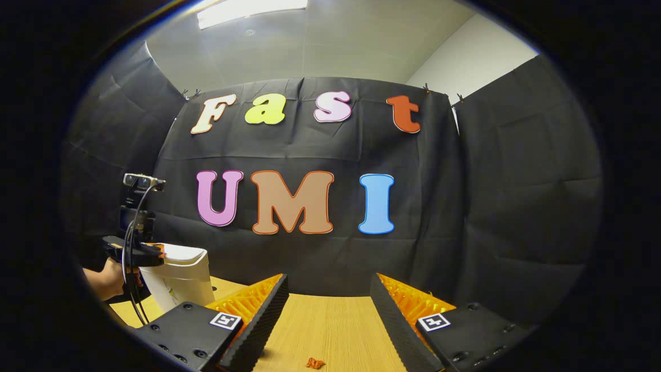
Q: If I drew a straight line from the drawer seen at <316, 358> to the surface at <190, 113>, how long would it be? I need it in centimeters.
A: drawer not found
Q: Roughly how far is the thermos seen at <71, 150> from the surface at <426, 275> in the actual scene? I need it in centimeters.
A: not in frame
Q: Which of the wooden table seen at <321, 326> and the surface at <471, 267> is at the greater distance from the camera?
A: the surface at <471, 267>
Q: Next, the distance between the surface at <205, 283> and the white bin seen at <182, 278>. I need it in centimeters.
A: approx. 9.2 cm
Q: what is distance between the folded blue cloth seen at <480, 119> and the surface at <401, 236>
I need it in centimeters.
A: not in the image
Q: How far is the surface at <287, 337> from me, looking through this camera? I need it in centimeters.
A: approx. 36.3 cm
